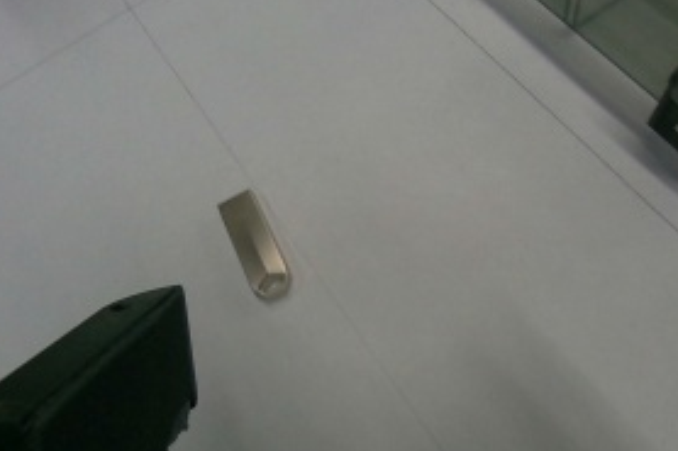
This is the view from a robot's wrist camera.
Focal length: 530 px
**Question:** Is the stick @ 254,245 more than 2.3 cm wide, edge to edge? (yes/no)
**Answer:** No.

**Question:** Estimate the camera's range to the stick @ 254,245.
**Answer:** 0.166 m.

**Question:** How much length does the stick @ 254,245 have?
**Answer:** 0.036 m.

